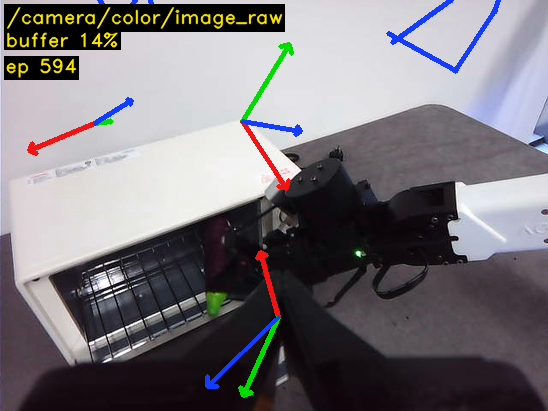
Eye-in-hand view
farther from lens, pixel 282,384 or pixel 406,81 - pixel 406,81
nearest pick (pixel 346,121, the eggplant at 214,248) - the eggplant at 214,248
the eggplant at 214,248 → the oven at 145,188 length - 12 cm
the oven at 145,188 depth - 52 cm
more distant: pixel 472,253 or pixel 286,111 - pixel 286,111
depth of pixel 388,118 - 111 cm
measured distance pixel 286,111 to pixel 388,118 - 34 cm
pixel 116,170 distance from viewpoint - 55 cm
